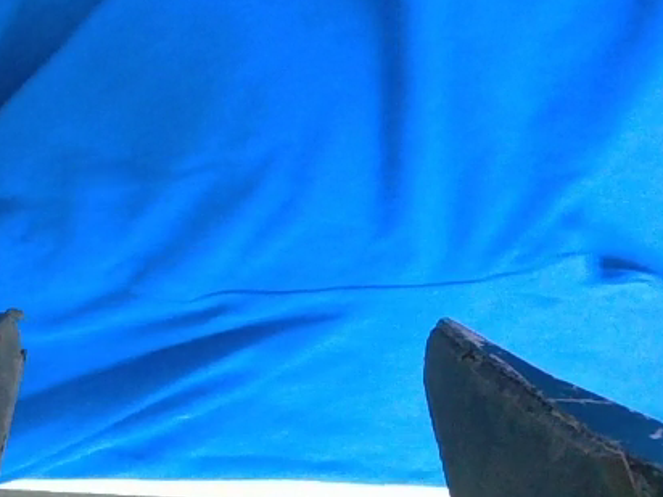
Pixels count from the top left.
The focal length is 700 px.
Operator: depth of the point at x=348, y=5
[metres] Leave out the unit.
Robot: 0.18
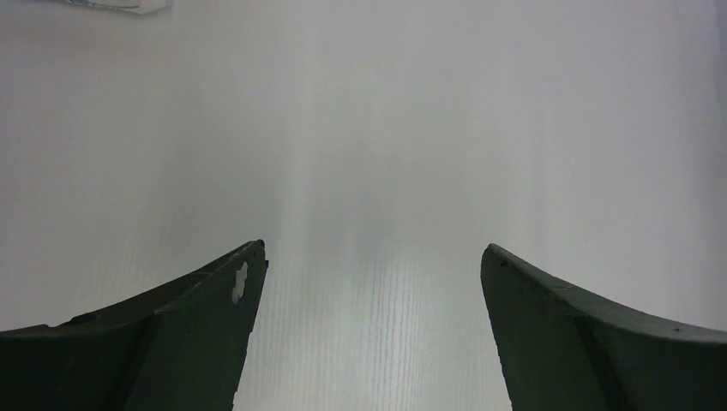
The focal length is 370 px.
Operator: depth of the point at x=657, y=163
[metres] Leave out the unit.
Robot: 0.41
